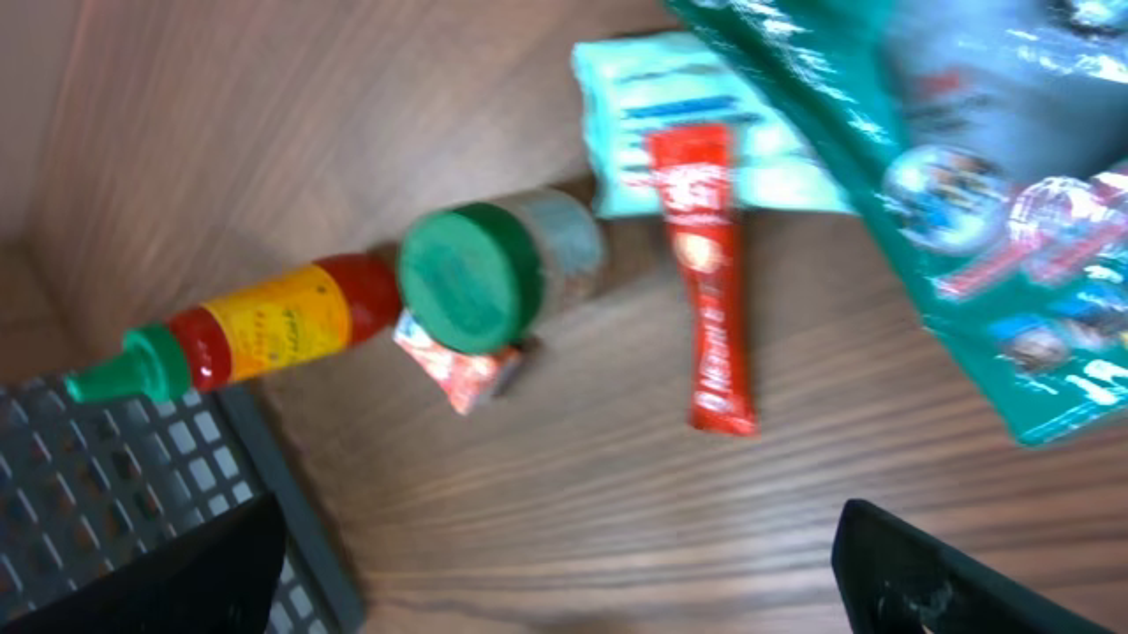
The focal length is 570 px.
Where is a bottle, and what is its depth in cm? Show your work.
Pixel: (291, 319)
Edge pixels: (218, 297), (248, 378)
Apparent span = √((248 − 218)² + (378 − 297)²) = 86 px
Actual span ≈ 4.7 cm
Depth = focal length × actual span ÷ apparent span = 570 × 4.7 ÷ 86 = 31.2 cm
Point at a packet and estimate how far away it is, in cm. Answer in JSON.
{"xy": [660, 85], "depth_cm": 23.0}
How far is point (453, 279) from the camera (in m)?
0.249
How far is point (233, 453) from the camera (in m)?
0.520
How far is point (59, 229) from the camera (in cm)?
69.6
